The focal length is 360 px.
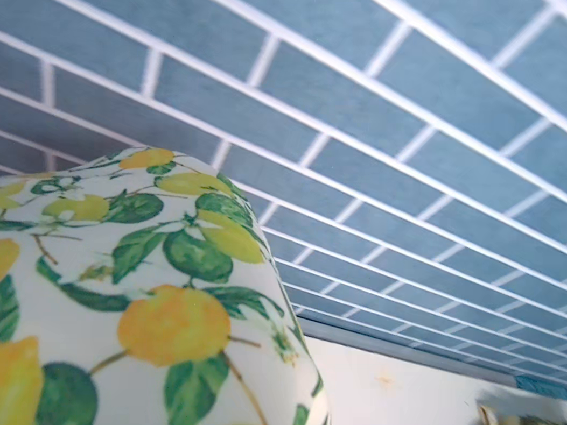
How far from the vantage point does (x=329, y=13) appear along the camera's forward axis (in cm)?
22.0

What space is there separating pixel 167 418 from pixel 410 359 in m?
0.57

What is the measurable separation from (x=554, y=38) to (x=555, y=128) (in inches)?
2.72

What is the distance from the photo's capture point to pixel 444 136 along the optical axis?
0.918 feet

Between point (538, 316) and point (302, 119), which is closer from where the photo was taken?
point (302, 119)

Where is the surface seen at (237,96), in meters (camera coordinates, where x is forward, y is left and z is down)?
(0.260, 0.033, -0.073)

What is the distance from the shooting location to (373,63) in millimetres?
241

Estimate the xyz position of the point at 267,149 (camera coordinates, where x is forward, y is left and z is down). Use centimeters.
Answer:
(29.5, 1.4, -4.4)

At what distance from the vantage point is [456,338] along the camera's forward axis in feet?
1.83

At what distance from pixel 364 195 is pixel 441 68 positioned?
116mm

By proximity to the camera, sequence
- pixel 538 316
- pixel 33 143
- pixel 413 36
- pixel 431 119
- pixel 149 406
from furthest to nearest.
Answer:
pixel 538 316, pixel 33 143, pixel 431 119, pixel 413 36, pixel 149 406

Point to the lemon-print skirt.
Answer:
[35,333]

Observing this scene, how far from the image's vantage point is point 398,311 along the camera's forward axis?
503 millimetres

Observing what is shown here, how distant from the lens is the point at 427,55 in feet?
0.77

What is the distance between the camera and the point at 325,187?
0.32 metres

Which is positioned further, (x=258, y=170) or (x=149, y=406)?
(x=258, y=170)

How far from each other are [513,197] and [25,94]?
39.5 centimetres

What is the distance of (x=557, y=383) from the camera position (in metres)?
0.72
